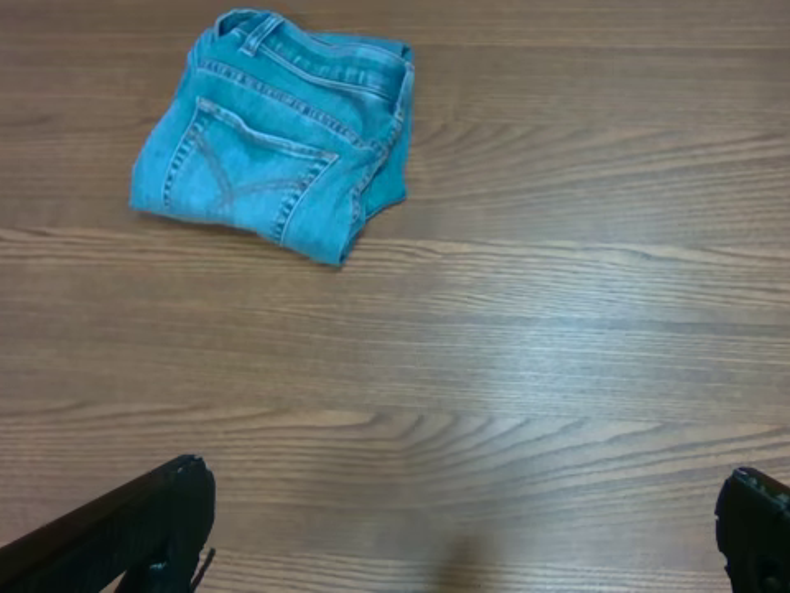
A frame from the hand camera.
**Question:** Looking at the jeans at [275, 155], how wide is it, in millimeters? Number only.
**Answer:** 210

